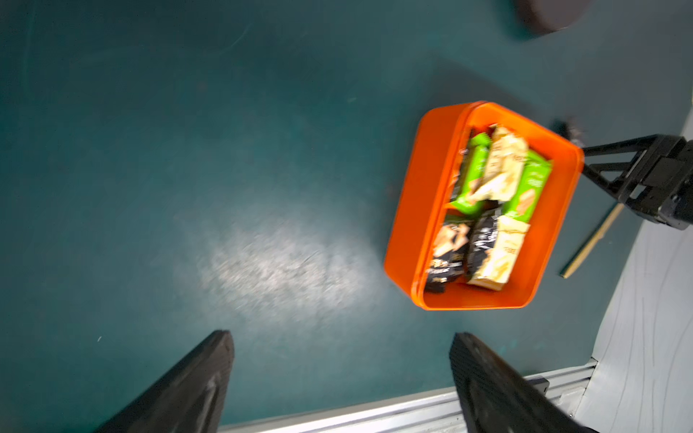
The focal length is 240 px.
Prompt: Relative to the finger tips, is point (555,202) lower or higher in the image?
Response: higher

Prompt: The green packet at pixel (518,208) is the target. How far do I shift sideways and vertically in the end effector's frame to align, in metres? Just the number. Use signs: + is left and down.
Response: (-0.207, 0.039)

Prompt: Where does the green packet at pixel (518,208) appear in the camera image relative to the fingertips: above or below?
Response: above

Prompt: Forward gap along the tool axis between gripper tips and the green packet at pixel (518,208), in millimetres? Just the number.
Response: 195

